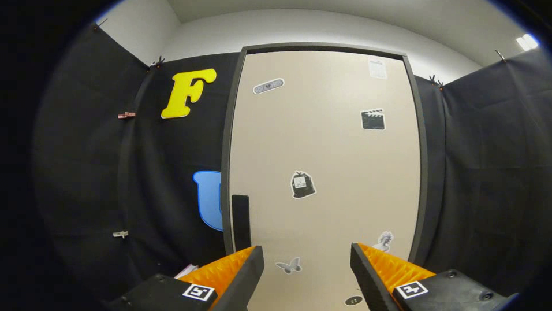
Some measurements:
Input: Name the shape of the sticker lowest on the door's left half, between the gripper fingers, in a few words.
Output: a butterfly
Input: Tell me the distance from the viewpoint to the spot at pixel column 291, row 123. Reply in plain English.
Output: I'd estimate 30.9 cm.
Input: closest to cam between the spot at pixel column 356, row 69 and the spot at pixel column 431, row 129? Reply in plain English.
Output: The spot at pixel column 356, row 69 is nearer the lens.
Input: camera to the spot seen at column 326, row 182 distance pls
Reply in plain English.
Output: I'd say 28.8 cm.
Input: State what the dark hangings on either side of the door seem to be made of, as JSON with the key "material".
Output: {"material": "fabric"}
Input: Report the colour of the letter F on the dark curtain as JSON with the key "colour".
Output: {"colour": "yellow"}
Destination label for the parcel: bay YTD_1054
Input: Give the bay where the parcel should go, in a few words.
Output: YTD_1054
